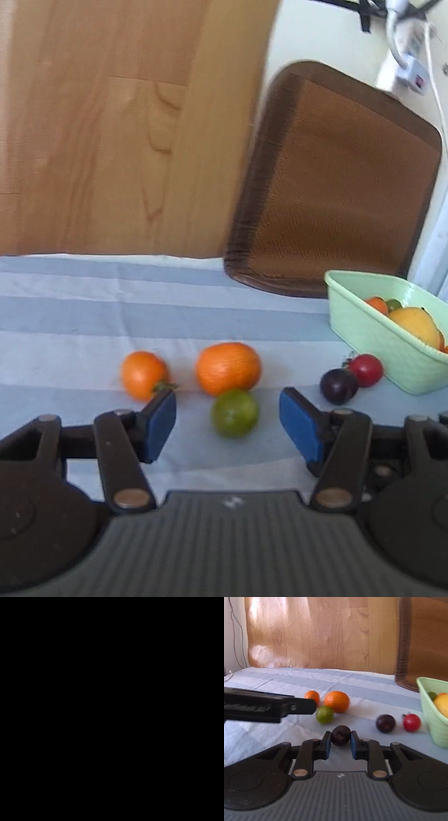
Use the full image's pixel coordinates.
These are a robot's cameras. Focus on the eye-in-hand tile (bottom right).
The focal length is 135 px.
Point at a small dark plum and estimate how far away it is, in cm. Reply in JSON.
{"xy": [341, 735], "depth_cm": 13.3}
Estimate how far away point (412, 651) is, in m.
0.333
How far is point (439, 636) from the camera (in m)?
0.270
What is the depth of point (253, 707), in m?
0.078
